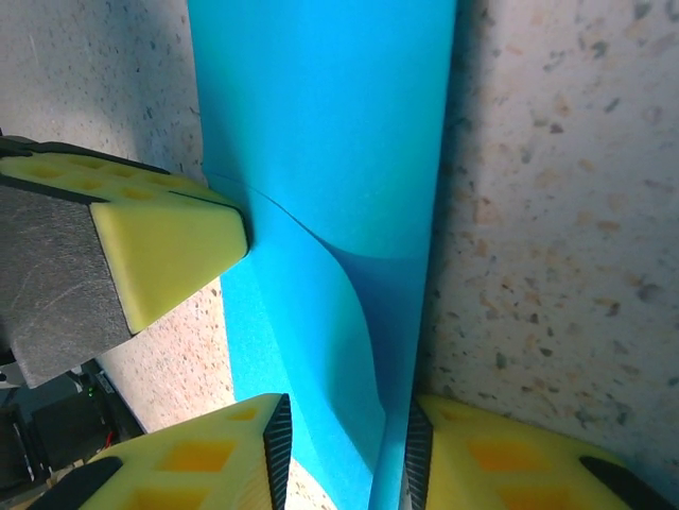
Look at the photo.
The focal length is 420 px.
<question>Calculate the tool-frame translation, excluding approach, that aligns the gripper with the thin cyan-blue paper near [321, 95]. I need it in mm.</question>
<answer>Left by 6 mm and up by 65 mm</answer>
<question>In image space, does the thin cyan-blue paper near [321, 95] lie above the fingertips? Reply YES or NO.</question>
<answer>YES</answer>
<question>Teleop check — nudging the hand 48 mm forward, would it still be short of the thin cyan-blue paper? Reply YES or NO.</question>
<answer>NO</answer>
